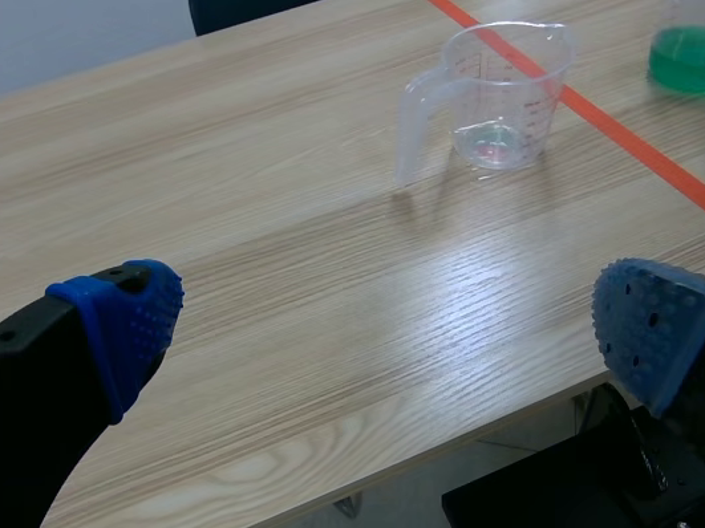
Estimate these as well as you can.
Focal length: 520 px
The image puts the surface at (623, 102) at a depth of 0.456 metres.
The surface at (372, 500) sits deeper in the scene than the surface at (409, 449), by 0.682 metres.
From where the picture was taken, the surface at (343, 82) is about 0.537 metres away.
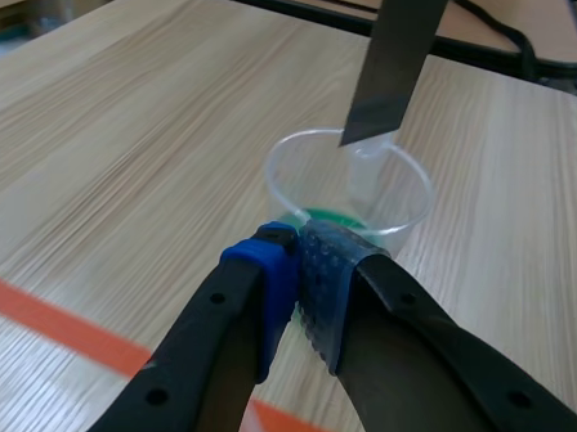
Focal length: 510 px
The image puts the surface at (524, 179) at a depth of 0.470 metres.
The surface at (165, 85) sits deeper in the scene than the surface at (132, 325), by 0.215 metres.
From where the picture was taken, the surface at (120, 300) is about 0.301 metres away.
